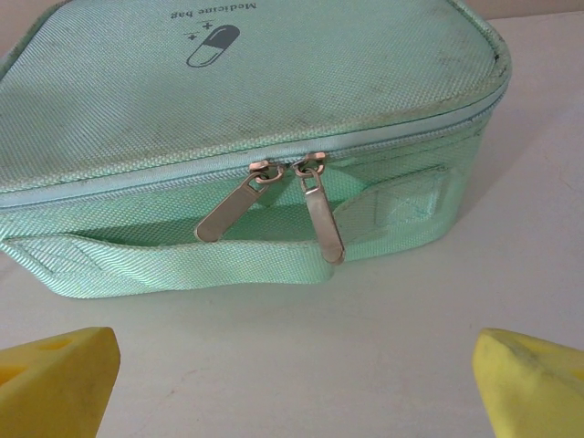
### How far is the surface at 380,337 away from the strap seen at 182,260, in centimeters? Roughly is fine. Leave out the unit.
10

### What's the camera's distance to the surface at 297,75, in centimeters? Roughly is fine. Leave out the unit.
16

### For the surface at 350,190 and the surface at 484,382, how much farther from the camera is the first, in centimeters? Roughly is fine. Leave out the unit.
6

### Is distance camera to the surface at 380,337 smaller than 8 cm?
No.

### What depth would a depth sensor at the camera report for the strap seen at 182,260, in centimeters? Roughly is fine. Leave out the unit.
14

